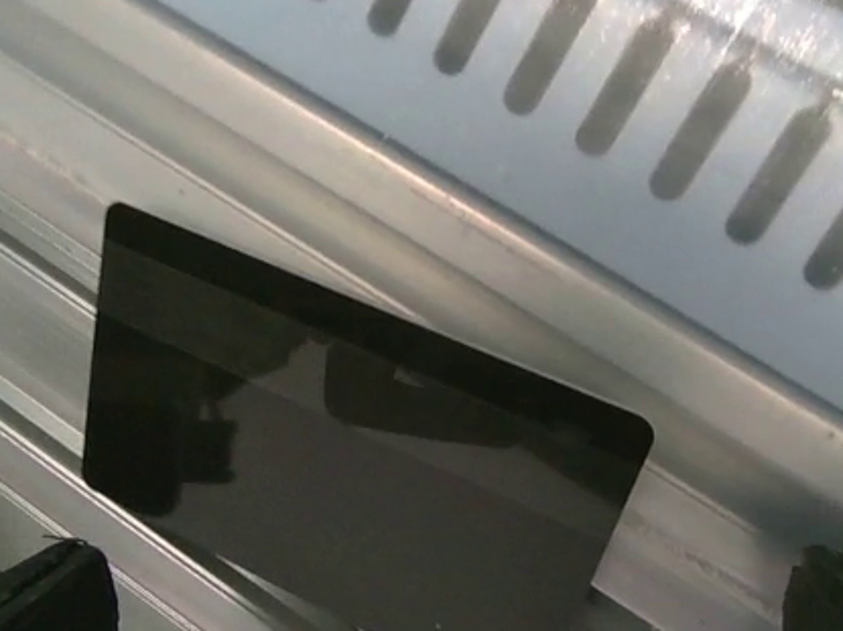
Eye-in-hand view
If the picture were rotated 90 degrees clockwise, would the slotted metal strip seen at 657,134 appear below or above the dark credit card seen at 360,479?
below
In a top-to-bottom list of what's in the photo, would the dark credit card seen at 360,479 be placed ahead of the slotted metal strip seen at 657,134?
no
To drag the slotted metal strip seen at 657,134 away from the dark credit card seen at 360,479, should I pull it rightward in the picture?
yes
